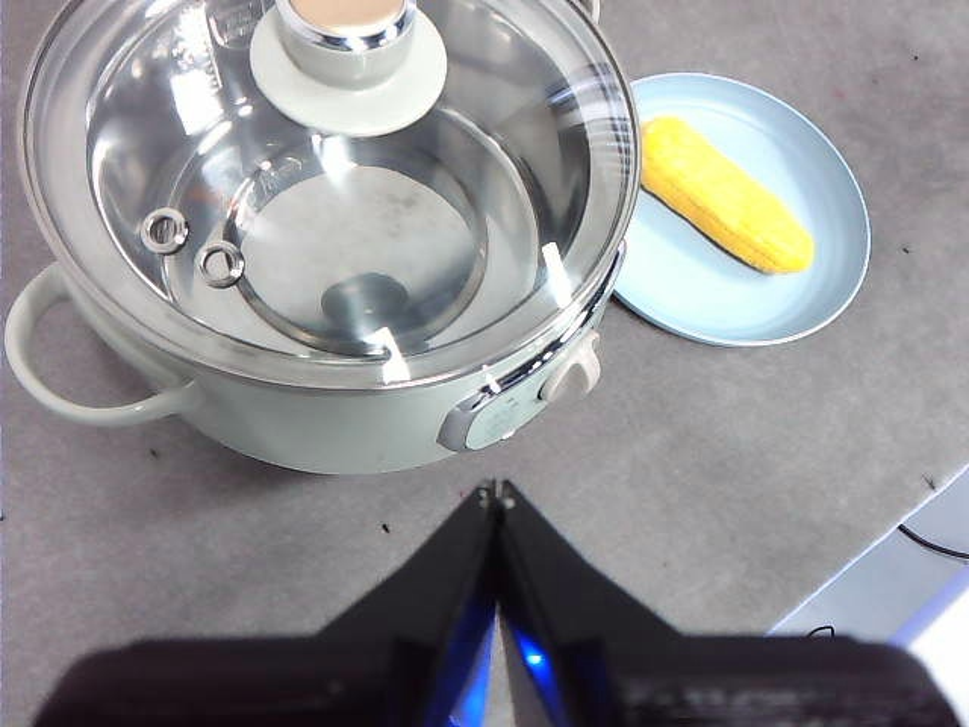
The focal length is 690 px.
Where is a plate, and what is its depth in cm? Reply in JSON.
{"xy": [818, 290], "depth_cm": 43.9}
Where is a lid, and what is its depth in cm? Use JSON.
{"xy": [500, 168], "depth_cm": 37.9}
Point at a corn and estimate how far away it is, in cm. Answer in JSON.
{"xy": [727, 196], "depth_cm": 42.5}
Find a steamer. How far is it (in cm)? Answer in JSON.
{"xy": [326, 426], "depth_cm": 26.7}
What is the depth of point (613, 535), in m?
0.37
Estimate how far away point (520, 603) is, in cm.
9.4
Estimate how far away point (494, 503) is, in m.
0.12
